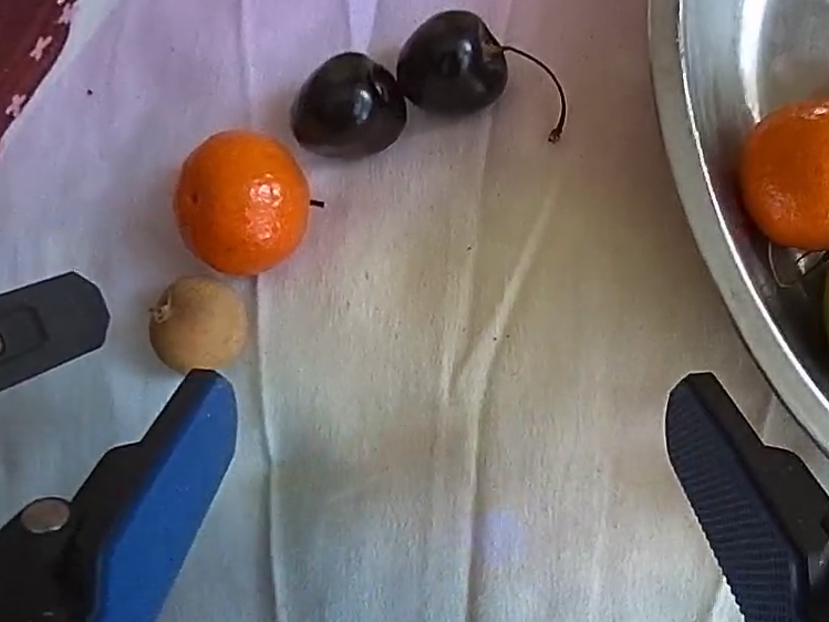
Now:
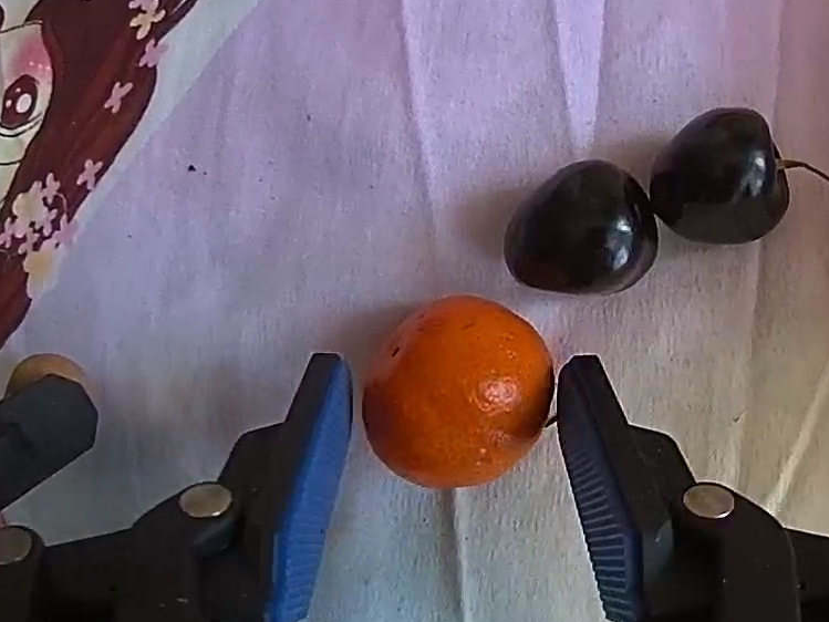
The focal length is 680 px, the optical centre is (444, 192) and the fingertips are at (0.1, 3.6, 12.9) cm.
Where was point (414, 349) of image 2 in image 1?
[199, 162]
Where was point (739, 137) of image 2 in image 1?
[456, 29]
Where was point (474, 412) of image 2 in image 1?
[244, 205]
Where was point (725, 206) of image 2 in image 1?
[449, 81]
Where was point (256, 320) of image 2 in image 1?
[125, 197]
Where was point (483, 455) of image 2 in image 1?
[254, 241]
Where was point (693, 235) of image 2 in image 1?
[429, 108]
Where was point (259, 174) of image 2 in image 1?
[136, 93]
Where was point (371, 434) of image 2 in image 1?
[184, 245]
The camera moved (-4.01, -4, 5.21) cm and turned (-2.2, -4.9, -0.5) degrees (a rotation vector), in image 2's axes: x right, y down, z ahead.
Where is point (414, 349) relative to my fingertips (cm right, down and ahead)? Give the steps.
In image 1: (199, 162)
Lens distortion: small
Corrected for the turn = (199, 162) rotated by (2.2, 4.9, 0.5) degrees = (263, 135)
Shift in y = 135 − 349 = -214 px
Pixels from centre = 135 − 192 = -57 px
Depth = (focal length × move down − pixels from centre × move ahead) ÷ shift = (680 × (-4) − (-57) × 5.21) ÷ (-214) = (-2720 − (-296.97)) ÷ (-214) = -2423.03 ÷ (-214) = 11.3 cm
Right of the camera = (x − centre x) × depth ÷ focal length = (414 − 444) × 11.3 ÷ 680 = -0.5 cm
Down from the camera = (y − centre y) × depth ÷ focal length = (349 − 192) × 11.3 ÷ 680 = 2.6 cm
Offset = (right, down, depth) − fingertips = (-0.5, 2.6, 11.3) − (0.1, 3.6, 12.9) = (-0.6, -1.0, -1.6) cm
Between the fingers? maybe
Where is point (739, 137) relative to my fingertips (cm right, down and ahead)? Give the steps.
In image 1: (456, 29)
Lens distortion: too large to triangulate
Depth ≈ 12.5 cm
Right of the camera ≈ 5.8 cm
Down from the camera ≈ -1.1 cm
Offset = (right, down, depth) − fingertips = (5.8, -1.1, 12.5) − (0.1, 3.6, 12.9) = (5.7, -4.7, -0.4) cm
Between the fingers? no
